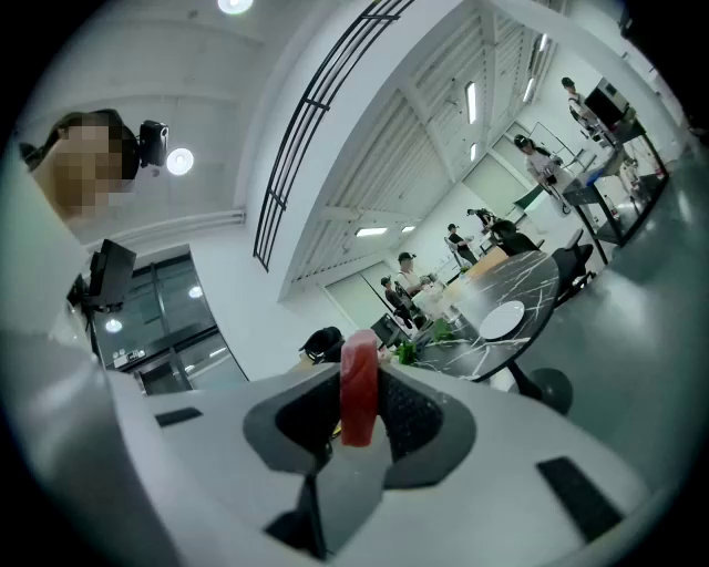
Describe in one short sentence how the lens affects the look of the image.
The wide fisheye lens bends straight lines and leaves dark, rounded corners.

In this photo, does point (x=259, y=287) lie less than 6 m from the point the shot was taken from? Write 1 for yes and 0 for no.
1

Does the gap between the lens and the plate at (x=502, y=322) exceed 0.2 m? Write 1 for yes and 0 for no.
1

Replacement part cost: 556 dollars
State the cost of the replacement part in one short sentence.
The replacement part costs 556 dollars.

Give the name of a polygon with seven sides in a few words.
A heptagon

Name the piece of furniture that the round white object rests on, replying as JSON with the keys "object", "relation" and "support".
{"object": "round white object", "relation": "on", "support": "dark marbled table"}

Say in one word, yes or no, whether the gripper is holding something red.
Yes

